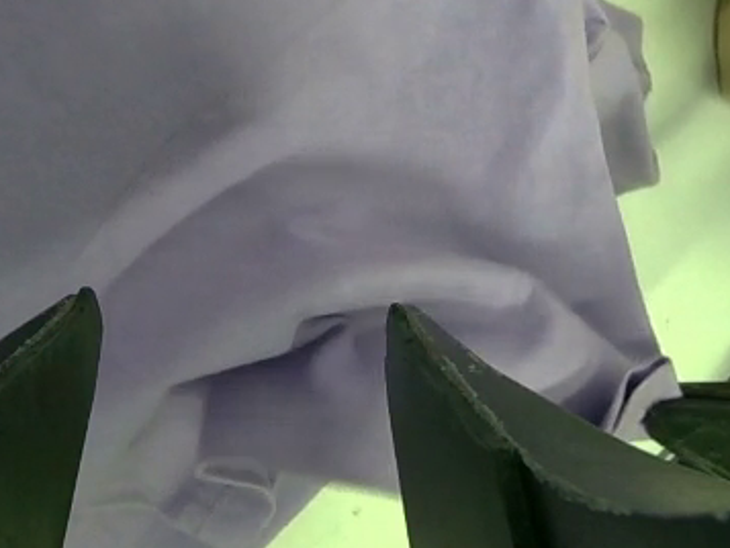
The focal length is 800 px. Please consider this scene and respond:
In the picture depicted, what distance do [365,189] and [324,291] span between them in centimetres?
3.5

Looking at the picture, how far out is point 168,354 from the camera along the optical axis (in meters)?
0.20

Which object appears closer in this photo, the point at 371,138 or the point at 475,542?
the point at 475,542

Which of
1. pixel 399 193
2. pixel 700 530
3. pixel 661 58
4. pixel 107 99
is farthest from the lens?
pixel 661 58

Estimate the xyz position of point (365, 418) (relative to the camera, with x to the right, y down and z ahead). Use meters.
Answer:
(-0.001, 0.037, 0.213)

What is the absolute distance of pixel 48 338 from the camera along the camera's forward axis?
0.378 ft

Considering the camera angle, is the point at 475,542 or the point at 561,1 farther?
the point at 561,1

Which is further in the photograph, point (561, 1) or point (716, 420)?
point (561, 1)

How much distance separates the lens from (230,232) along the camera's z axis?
0.20m

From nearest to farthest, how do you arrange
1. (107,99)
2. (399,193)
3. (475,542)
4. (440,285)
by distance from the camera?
(475,542), (107,99), (440,285), (399,193)

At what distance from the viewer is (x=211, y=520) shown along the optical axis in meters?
0.23

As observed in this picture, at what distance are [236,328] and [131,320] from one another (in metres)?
0.03

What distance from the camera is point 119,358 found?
0.644 feet

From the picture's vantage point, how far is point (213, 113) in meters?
0.20

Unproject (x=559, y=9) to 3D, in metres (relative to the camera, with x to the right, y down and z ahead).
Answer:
(0.055, -0.075, 0.229)

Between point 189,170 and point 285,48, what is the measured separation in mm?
42

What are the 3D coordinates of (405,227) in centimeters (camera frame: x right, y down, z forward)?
(1.1, -1.3, 22.5)

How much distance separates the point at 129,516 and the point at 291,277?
8.1 cm

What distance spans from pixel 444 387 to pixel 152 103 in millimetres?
113

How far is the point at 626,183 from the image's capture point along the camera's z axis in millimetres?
283

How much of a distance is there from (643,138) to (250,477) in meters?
0.16

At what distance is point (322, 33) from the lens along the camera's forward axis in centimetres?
21.2

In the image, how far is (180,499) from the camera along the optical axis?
0.736ft
